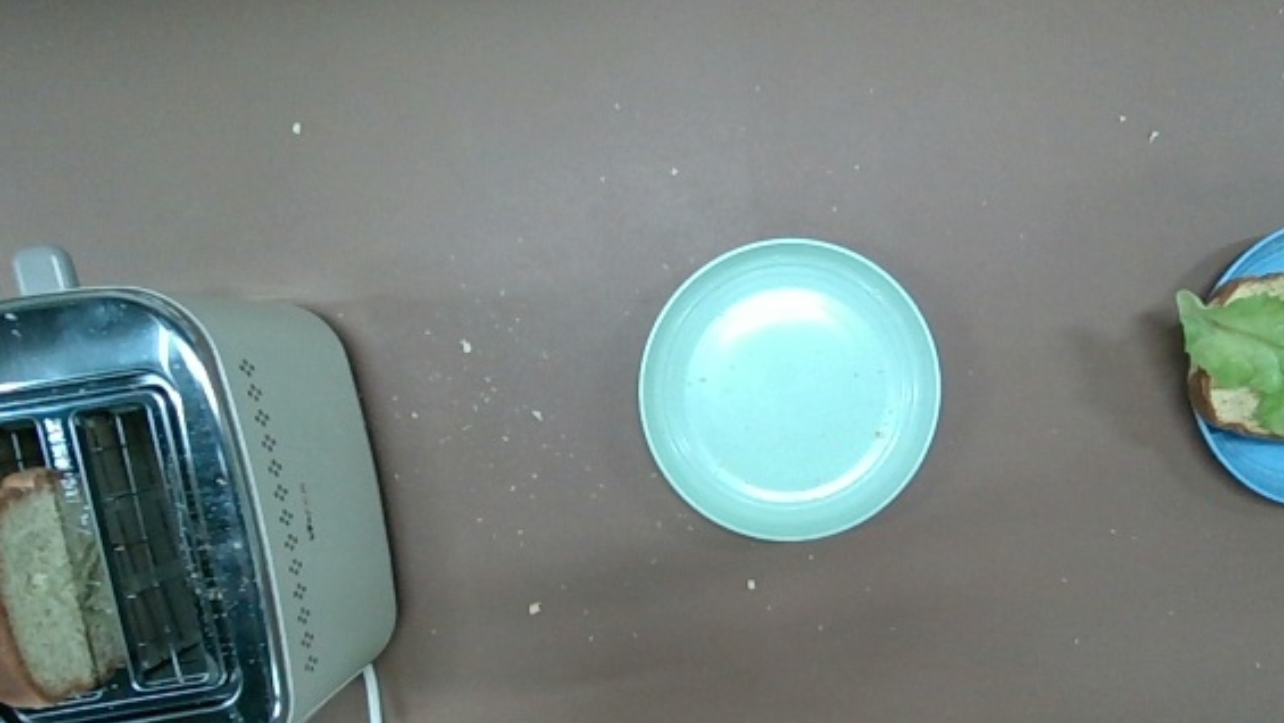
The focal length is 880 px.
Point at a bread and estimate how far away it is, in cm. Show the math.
Location: (62, 649)
Opposite edges: (62, 487), (62, 699)
Apparent span = 699 - 487 = 212 px
Actual span ≈ 9.7 cm
Depth = focal length * actual span / apparent span = 880 * 9.7 / 212 = 40.3 cm
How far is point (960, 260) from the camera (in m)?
0.60
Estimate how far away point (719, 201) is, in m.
0.59
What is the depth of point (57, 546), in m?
0.40
